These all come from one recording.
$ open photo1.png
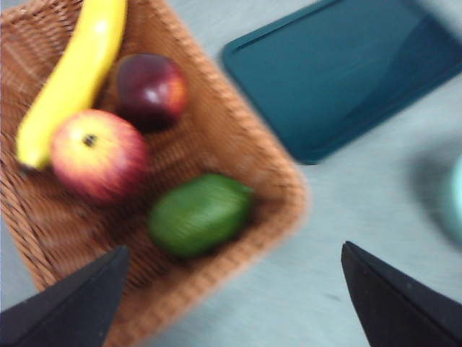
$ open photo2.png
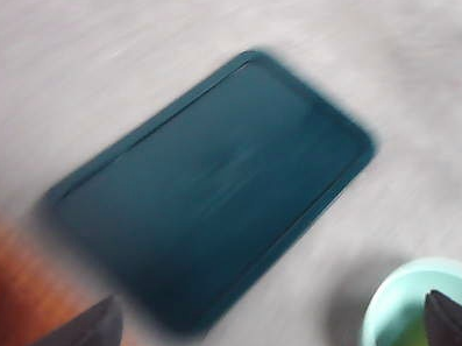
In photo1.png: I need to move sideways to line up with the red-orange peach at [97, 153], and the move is ten centimetres to the left.
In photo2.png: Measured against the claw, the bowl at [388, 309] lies right.
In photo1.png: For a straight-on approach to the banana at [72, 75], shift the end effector fifteen centimetres to the left and five centimetres up.
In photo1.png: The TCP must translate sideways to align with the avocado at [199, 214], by three centimetres to the left.
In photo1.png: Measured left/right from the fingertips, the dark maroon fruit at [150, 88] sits seven centimetres to the left.
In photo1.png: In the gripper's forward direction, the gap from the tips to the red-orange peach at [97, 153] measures thirteen centimetres.
